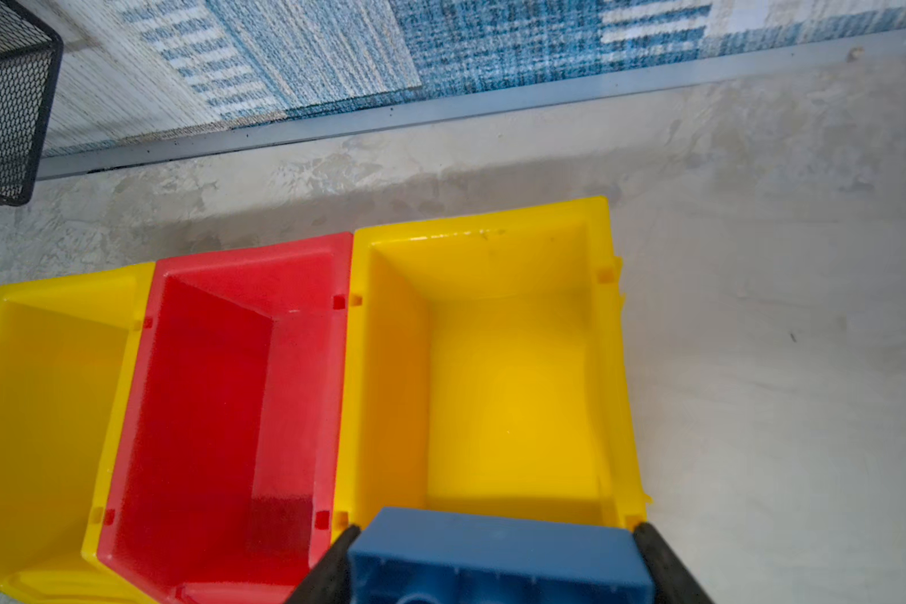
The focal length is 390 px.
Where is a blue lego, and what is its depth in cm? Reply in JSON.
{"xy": [497, 587], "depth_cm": 7.7}
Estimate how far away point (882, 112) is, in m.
0.224
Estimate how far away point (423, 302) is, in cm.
23.2
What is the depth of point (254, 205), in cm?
31.2
